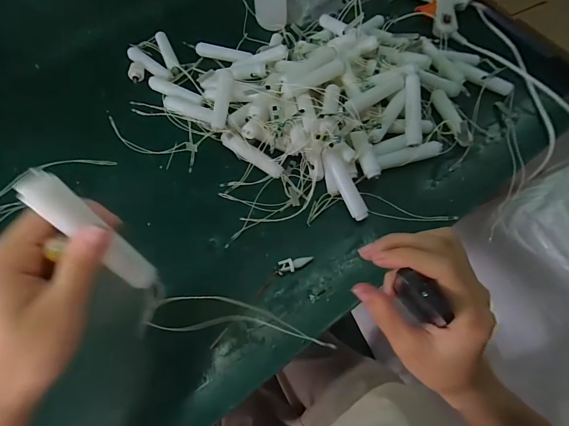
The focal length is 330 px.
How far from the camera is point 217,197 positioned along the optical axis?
41.0 cm

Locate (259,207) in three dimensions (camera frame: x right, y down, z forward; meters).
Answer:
(-0.030, -0.007, 0.398)

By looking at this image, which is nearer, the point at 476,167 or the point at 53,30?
the point at 476,167

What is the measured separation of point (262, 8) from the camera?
50.6 cm

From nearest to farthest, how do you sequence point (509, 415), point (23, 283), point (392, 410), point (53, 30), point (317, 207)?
1. point (23, 283)
2. point (509, 415)
3. point (317, 207)
4. point (392, 410)
5. point (53, 30)

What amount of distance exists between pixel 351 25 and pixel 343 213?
9.38 inches

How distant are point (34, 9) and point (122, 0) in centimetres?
15.0

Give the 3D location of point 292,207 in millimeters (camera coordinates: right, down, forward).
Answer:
(9, -6, 392)

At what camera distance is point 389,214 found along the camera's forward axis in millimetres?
396

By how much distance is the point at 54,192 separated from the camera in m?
0.18

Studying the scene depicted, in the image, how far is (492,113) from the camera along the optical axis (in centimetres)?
45.0

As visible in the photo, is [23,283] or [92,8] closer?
[23,283]

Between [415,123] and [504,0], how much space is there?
45.2 centimetres

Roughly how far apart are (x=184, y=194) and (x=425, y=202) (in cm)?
29.3

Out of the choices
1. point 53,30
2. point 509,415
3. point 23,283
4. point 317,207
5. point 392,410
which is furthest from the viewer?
point 53,30

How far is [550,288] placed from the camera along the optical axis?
16.29 inches

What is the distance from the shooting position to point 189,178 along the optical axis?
424 millimetres

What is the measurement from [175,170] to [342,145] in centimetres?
21.4

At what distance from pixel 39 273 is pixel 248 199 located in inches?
9.69

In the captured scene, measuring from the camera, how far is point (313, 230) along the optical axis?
1.253 ft

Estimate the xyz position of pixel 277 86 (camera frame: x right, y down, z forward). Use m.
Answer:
(-0.008, -0.152, 0.399)

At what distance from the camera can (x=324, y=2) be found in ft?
1.77

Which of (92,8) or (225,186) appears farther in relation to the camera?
(92,8)
